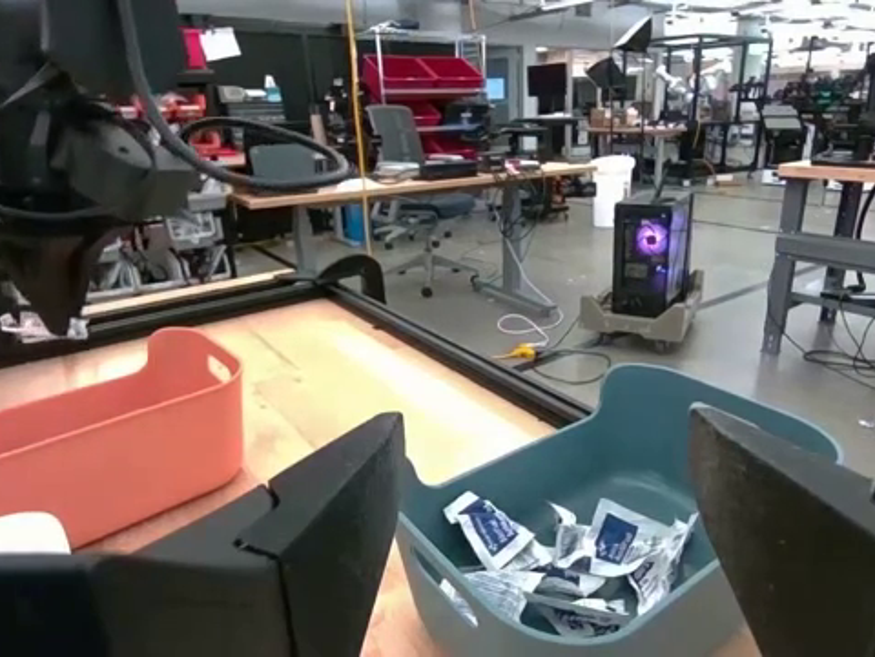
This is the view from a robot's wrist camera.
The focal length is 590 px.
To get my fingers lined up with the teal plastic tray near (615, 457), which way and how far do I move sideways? 75 mm to the right
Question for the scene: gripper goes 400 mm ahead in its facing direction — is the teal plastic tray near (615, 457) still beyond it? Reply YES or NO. NO
